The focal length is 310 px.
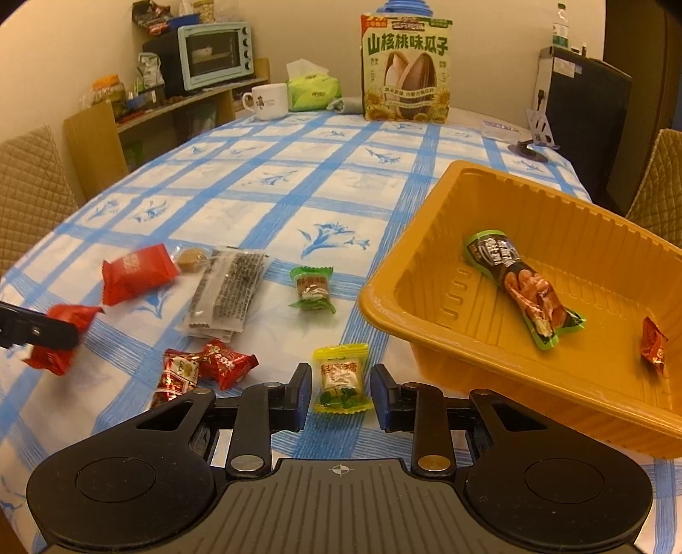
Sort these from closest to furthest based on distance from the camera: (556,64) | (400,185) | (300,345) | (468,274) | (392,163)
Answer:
(300,345), (468,274), (400,185), (392,163), (556,64)

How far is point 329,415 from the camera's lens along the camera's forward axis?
0.161 metres

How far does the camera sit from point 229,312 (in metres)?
0.193

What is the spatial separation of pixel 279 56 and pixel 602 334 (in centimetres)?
162.9

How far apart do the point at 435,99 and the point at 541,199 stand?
1.606 ft

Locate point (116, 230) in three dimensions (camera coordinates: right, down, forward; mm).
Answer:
(-276, -79, 318)

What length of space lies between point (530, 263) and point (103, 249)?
0.444 metres

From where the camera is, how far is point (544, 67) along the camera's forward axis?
28.70 inches

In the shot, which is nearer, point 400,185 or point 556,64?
point 400,185

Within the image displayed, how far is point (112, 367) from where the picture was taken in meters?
0.179

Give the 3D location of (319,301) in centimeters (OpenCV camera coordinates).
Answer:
(-1.3, 0.4, 20.7)

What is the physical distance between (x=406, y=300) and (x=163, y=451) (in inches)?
4.81

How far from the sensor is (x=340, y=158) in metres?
0.430

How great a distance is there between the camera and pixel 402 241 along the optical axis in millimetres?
161

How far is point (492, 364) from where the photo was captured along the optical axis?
0.351ft

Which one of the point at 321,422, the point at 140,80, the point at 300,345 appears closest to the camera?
the point at 321,422

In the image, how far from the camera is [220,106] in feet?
3.770

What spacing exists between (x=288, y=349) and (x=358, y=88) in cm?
139.1

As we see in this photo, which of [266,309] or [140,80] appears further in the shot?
[140,80]

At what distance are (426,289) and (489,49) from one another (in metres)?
1.292

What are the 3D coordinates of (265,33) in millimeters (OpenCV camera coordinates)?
(-356, -1249, 1118)

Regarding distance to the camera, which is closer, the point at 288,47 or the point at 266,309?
the point at 266,309

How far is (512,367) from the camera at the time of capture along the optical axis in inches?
4.10
